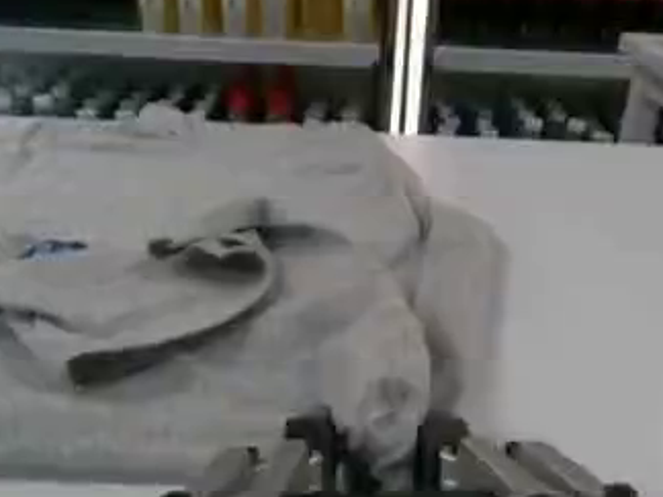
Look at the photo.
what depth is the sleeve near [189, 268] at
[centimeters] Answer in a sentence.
It's roughly 30.4 centimetres from the lens.

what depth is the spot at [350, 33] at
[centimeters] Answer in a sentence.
It's roughly 121.8 centimetres from the lens.

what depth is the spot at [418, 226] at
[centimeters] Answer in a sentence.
It's roughly 36.4 centimetres from the lens.

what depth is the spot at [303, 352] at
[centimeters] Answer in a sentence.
It's roughly 25.9 centimetres from the lens.

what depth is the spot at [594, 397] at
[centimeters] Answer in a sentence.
It's roughly 24.5 centimetres from the lens.

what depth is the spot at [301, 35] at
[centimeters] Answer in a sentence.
It's roughly 123.3 centimetres from the lens.

